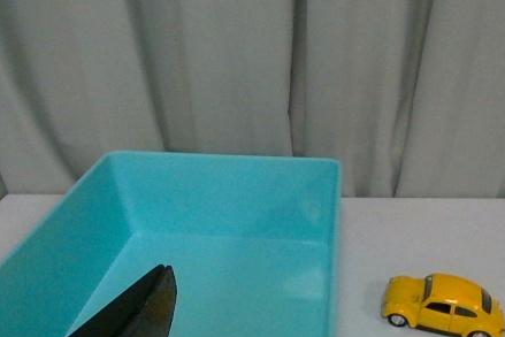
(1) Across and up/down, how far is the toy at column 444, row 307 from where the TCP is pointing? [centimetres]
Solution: 10.3 cm to the right, 22.1 cm down.
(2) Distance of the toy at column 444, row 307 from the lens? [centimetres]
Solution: About 38.4 cm.
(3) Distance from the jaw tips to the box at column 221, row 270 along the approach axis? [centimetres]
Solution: About 27.3 cm.
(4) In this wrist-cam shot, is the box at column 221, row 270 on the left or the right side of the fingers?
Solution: Left.
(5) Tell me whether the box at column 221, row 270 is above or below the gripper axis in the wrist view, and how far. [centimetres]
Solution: 24.7 cm down.
